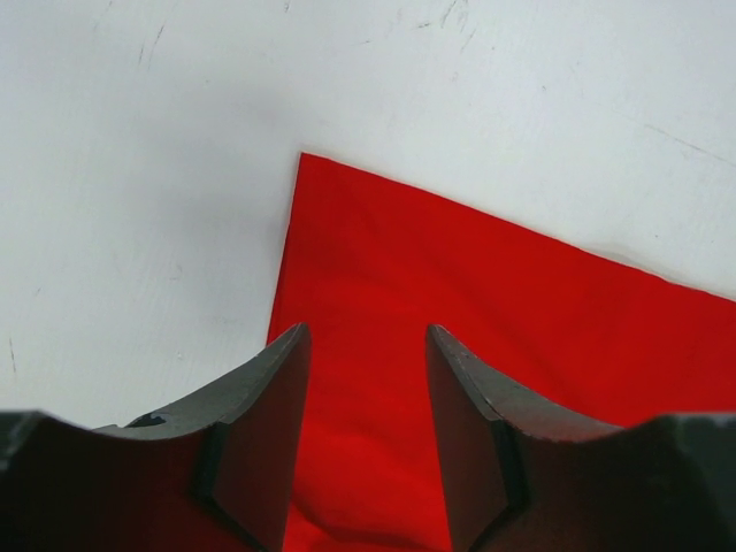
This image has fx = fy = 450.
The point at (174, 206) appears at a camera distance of 22.4 centimeters.
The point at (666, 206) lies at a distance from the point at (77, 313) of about 32.8 centimeters.
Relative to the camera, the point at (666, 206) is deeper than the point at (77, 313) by 4.1 centimeters.
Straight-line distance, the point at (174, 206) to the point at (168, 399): 9.9 centimeters.
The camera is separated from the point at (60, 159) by 21.4 centimeters.
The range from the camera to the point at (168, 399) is 23.3 centimeters.
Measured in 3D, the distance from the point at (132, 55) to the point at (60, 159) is 6.1 centimeters.
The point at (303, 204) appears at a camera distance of 23.1 centimeters.
